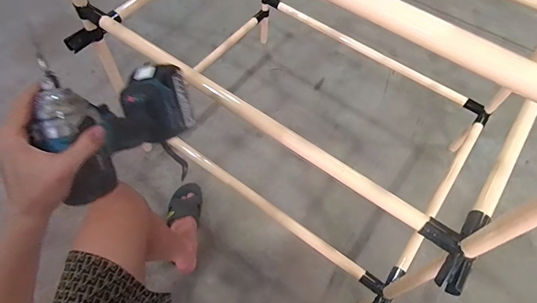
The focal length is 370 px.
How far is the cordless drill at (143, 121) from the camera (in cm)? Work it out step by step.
Endpoints: (28, 124), (193, 124)
Physical size ≈ 22.8 cm
Apparent size = 193 - 28 = 165 px
Depth = focal length * physical size / apparent size = 370 * 22.8 / 165 = 51.1 cm
